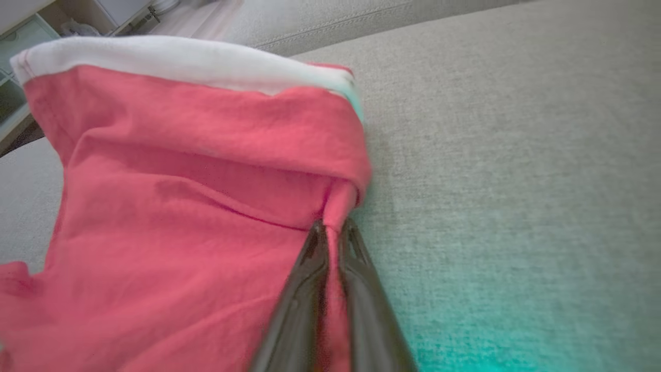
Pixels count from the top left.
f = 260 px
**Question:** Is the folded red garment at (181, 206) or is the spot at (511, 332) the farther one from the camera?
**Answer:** folded red garment at (181, 206)

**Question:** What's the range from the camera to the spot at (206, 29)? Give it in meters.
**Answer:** 1.667

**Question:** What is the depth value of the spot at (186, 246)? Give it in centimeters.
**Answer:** 10.1

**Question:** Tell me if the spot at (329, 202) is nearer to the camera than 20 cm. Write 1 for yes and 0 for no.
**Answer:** 1

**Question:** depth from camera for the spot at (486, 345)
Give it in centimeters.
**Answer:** 7.6

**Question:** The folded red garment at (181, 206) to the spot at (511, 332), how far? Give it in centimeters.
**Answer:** 12.6

